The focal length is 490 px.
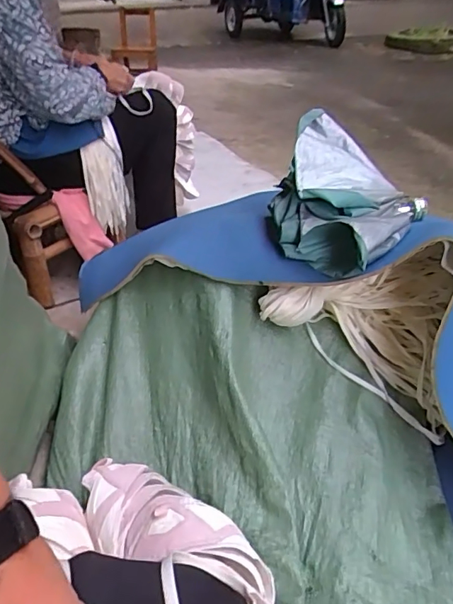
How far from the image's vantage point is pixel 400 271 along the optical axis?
2.546ft

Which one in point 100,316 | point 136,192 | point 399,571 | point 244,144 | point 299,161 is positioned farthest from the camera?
point 244,144

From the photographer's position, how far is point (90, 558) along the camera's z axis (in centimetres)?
35.3

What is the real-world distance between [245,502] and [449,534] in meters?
0.294

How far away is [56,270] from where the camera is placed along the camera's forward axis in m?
1.316

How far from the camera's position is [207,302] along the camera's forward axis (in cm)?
80.9

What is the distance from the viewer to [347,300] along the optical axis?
2.578ft

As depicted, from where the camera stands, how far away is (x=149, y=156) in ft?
4.060

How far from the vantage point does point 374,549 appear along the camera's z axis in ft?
2.171

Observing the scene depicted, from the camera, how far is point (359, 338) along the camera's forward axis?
0.805 meters

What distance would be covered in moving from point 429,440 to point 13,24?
1015mm

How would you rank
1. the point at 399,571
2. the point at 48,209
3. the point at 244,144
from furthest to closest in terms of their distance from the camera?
the point at 244,144 > the point at 48,209 > the point at 399,571

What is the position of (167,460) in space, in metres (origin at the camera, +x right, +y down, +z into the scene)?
(-0.092, 0.248, 0.770)

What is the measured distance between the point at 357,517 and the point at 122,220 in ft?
2.896

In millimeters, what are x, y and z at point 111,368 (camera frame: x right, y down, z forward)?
(-198, 115, 852)

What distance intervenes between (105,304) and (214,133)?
1809 mm

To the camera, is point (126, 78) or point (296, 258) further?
point (126, 78)

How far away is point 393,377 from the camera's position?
2.597ft

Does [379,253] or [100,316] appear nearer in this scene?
[379,253]

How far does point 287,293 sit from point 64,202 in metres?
0.656

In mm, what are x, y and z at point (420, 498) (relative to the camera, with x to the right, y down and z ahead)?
(293, 296, 739)

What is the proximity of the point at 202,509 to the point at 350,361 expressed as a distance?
356 millimetres

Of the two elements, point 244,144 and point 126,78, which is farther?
point 244,144
